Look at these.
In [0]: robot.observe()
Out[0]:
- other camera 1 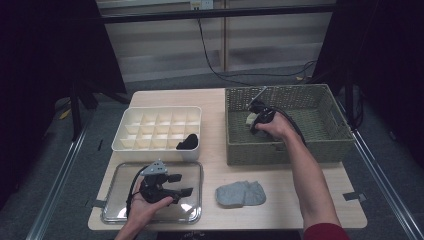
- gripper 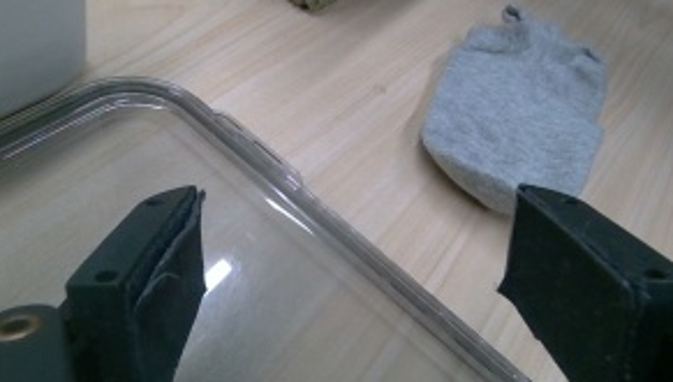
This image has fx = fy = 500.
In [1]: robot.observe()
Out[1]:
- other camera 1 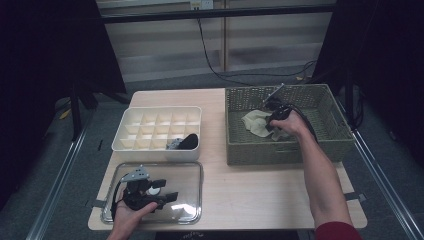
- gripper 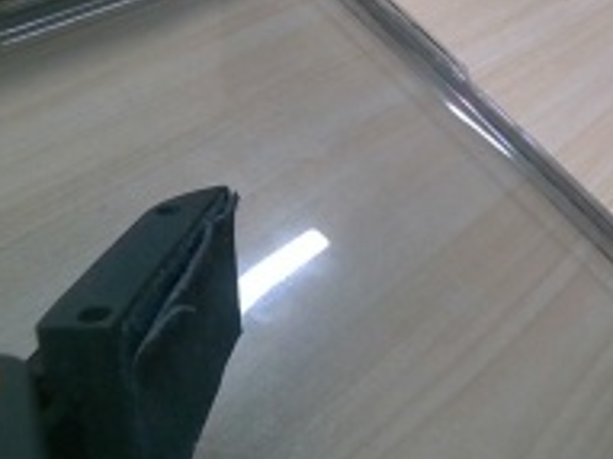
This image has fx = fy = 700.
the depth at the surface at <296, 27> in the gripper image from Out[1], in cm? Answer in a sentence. The range from the camera to the surface at <296, 27> in the gripper image from Out[1] is 19.5 cm.
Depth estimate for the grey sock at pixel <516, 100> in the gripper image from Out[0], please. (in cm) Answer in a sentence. The grey sock at pixel <516, 100> in the gripper image from Out[0] sits 23.8 cm from the camera.
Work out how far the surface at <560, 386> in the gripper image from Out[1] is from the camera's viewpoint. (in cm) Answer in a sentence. The z-distance from the camera to the surface at <560, 386> in the gripper image from Out[1] is 15.5 cm.
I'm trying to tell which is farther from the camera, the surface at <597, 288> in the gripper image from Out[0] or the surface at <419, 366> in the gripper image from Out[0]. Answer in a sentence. In terms of distance to the camera, between the surface at <597, 288> in the gripper image from Out[0] and the surface at <419, 366> in the gripper image from Out[0] the larger belongs to the surface at <419, 366> in the gripper image from Out[0].
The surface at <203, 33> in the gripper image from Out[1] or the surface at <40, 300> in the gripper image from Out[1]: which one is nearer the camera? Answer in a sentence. Looking at the surface at <203, 33> in the gripper image from Out[1] and the surface at <40, 300> in the gripper image from Out[1], what sits nearer the lens is the surface at <40, 300> in the gripper image from Out[1].
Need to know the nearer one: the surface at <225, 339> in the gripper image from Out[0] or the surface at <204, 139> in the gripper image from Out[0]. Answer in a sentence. Looking at the surface at <225, 339> in the gripper image from Out[0] and the surface at <204, 139> in the gripper image from Out[0], what sits nearer the lens is the surface at <225, 339> in the gripper image from Out[0].
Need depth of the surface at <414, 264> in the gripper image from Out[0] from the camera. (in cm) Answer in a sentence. Looking through the camera, the surface at <414, 264> in the gripper image from Out[0] is about 17.7 cm away.
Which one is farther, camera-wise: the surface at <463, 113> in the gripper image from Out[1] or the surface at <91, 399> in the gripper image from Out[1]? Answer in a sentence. From the camera's viewpoint, the farther of the surface at <463, 113> in the gripper image from Out[1] and the surface at <91, 399> in the gripper image from Out[1] is the surface at <463, 113> in the gripper image from Out[1].
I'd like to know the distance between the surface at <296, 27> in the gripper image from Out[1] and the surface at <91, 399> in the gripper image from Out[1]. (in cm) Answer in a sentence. The distance separating the surface at <296, 27> in the gripper image from Out[1] and the surface at <91, 399> in the gripper image from Out[1] is roughly 14.7 cm.
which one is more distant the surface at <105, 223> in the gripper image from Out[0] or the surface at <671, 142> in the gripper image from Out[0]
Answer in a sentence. From the camera's viewpoint, the farther of the surface at <105, 223> in the gripper image from Out[0] and the surface at <671, 142> in the gripper image from Out[0] is the surface at <671, 142> in the gripper image from Out[0].
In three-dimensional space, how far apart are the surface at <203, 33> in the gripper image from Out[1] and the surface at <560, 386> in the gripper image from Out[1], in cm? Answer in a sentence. A straight line from the surface at <203, 33> in the gripper image from Out[1] to the surface at <560, 386> in the gripper image from Out[1] would be 12.6 cm long.
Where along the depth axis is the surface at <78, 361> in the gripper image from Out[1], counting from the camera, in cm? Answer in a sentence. The photo places the surface at <78, 361> in the gripper image from Out[1] at a depth of 6.8 cm.
